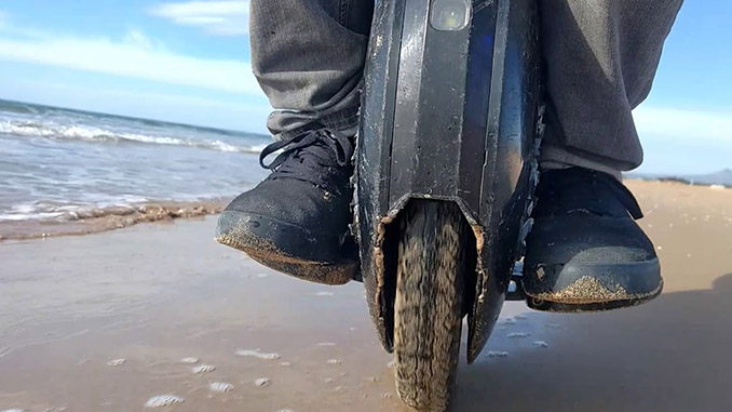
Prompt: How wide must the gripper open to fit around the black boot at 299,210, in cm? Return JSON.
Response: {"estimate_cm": 9.7}

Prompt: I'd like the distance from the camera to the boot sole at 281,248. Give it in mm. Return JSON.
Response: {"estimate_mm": 839}

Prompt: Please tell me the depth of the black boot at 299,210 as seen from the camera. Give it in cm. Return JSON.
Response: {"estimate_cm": 85.4}

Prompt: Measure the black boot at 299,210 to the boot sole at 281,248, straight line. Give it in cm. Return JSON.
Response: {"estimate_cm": 3.8}

